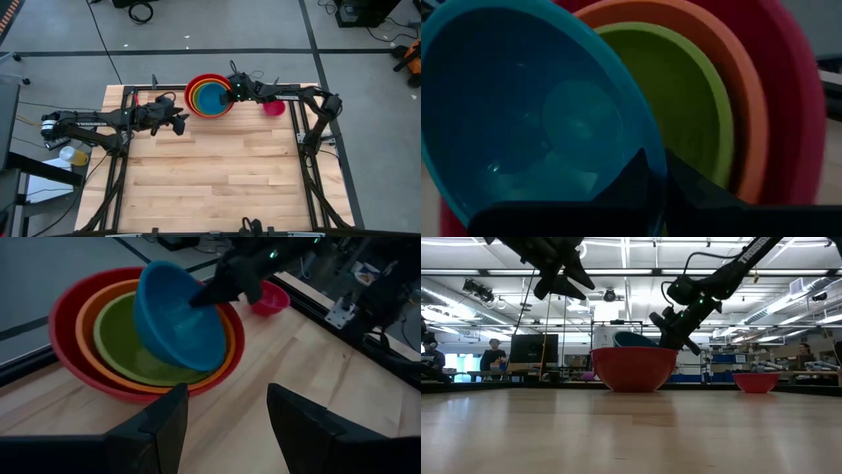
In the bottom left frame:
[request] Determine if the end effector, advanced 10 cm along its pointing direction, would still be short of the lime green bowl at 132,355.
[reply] yep
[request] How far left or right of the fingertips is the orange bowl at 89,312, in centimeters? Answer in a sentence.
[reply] Relative to the jaws, the side-to-side position of the orange bowl at 89,312 is 18.3 cm left.
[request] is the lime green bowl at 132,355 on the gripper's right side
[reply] nope
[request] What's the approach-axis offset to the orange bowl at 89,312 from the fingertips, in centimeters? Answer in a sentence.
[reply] Along the gripper's pointing direction, the orange bowl at 89,312 lies ahead of the fingertips by 20.3 cm.
